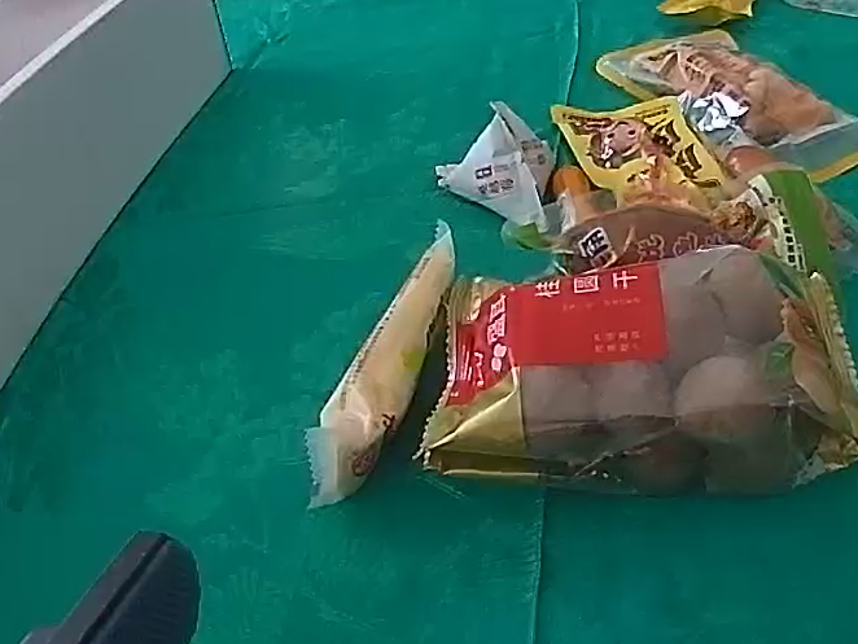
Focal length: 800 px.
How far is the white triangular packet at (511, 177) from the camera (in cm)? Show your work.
True size: about 3.8 cm
Endpoints: (485, 207), (542, 142)
Size in the image = sqrt((542 - 485)^2 + (207 - 142)^2) = 86 px
Depth = focal length * true size / size in the image = 800 * 3.8 / 86 = 35.3 cm
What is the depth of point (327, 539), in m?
0.23
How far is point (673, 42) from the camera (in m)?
0.42
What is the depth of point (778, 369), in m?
0.21
